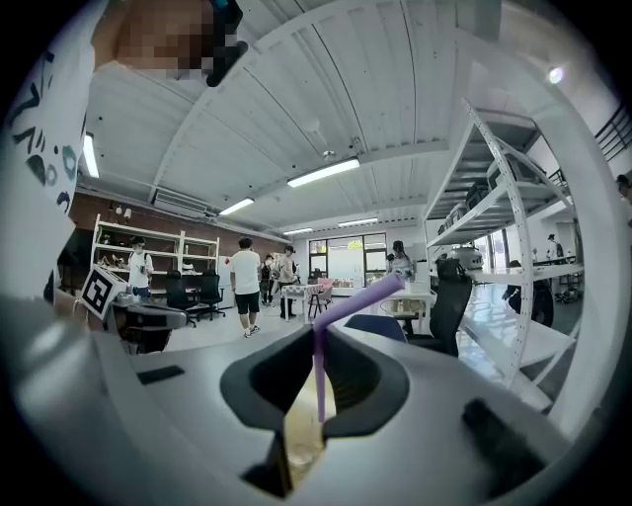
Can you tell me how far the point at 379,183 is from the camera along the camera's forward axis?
300.9cm

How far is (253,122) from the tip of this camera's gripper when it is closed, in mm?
2372

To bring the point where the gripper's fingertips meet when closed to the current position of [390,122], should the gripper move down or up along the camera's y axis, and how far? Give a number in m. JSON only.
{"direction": "up", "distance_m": 1.767}

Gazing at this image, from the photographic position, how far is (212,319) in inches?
110.23

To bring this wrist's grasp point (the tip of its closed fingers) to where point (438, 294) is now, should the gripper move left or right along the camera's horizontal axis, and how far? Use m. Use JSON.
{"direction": "right", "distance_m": 1.066}

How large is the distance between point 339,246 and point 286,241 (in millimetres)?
1930

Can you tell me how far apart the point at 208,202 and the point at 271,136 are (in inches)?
110.59

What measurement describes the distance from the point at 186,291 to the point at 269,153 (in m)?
3.453

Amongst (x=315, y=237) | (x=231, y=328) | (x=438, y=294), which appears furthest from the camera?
(x=315, y=237)

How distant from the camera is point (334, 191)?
133.23 inches

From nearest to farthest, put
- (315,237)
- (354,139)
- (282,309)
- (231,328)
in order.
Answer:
1. (354,139)
2. (231,328)
3. (282,309)
4. (315,237)

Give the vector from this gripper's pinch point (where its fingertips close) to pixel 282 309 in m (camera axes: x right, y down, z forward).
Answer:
(-0.834, 1.310, 3.226)

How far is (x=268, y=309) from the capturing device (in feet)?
13.359

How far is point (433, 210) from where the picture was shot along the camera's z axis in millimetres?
1726

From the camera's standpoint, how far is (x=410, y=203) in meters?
3.543

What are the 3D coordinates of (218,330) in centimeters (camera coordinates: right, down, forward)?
(-187.8, 147.8, 230.9)

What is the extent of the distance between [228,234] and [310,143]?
4.153 metres

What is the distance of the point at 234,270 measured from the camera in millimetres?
2270

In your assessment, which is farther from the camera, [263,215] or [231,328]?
[263,215]

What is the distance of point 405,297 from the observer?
5.819 ft

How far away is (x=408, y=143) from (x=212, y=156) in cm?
316.6

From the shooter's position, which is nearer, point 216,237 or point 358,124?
point 358,124

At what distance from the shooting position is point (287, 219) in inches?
199.57

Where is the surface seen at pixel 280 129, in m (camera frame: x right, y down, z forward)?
(-0.513, -1.662, 1.668)

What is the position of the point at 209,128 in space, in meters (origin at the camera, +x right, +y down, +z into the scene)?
(-1.486, -1.682, 1.416)

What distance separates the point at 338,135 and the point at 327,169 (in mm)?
518

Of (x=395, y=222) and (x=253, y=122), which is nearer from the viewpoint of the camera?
(x=253, y=122)
